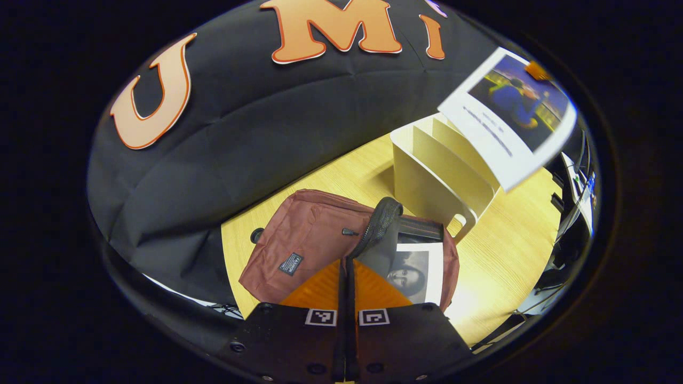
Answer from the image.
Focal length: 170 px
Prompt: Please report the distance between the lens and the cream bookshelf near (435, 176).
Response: Roughly 0.259m

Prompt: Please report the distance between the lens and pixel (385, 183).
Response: Roughly 0.484m

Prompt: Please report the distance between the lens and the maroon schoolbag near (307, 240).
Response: Roughly 0.317m

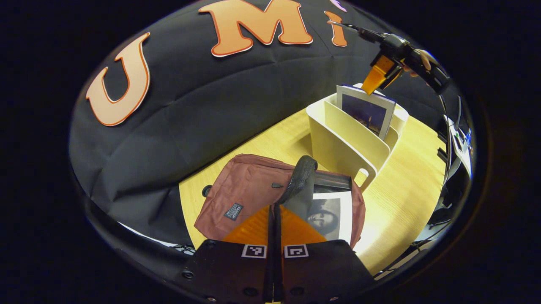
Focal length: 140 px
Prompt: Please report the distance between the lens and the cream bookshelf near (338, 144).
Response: Roughly 0.287m

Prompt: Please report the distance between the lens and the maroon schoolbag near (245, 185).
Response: Roughly 0.334m

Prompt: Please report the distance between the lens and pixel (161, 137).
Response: Roughly 0.324m

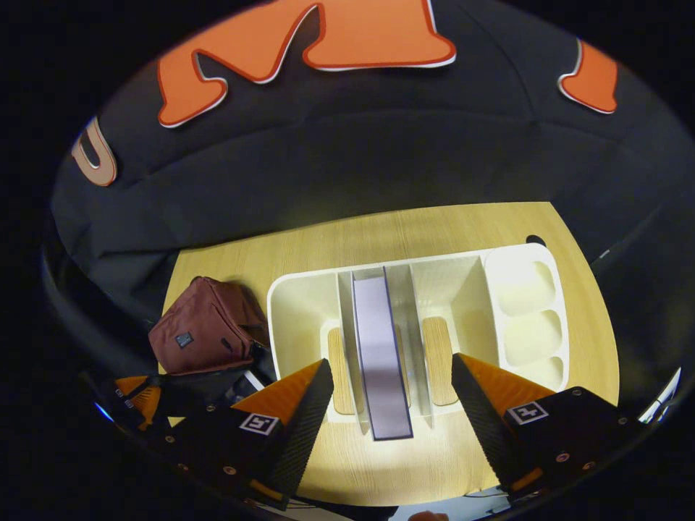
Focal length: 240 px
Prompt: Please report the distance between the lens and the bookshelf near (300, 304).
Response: Roughly 0.321m

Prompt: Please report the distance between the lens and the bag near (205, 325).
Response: Roughly 0.379m

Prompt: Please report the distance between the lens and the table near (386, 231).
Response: Roughly 0.513m

